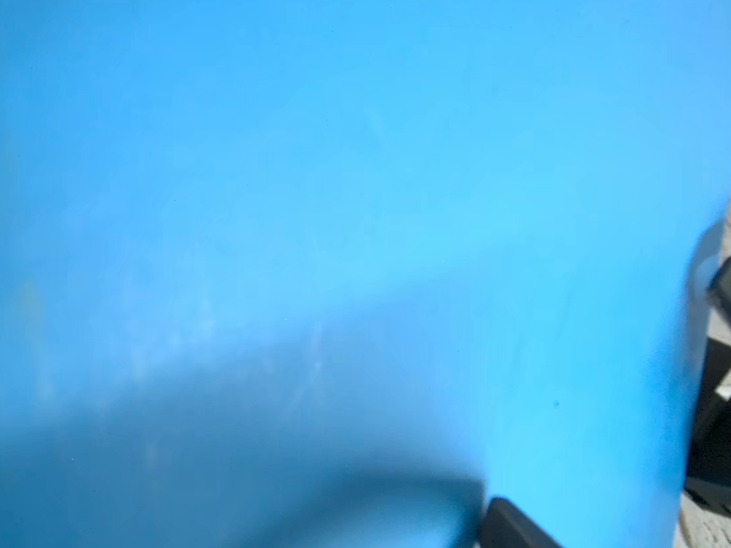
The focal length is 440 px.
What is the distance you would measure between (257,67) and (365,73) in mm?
13

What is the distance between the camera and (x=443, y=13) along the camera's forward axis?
0.056 metres

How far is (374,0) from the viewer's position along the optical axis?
49 mm

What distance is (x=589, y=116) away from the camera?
0.295 feet

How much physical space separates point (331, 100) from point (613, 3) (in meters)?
0.065

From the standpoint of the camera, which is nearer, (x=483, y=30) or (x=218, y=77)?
(x=218, y=77)

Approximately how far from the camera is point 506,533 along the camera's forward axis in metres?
0.092

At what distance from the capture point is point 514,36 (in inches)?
2.64

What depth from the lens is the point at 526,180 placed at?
3.06 inches

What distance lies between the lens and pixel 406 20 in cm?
5.2

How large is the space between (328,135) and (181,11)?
0.019m

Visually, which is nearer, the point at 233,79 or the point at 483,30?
the point at 233,79

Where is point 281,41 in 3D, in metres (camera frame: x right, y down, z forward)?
(-0.009, -0.022, 0.043)

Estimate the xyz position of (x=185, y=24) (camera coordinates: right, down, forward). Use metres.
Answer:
(-0.017, -0.022, 0.039)

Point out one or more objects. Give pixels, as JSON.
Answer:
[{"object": "box", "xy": [263, 164]}]

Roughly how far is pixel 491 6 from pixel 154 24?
45 millimetres

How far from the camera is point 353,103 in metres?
0.050
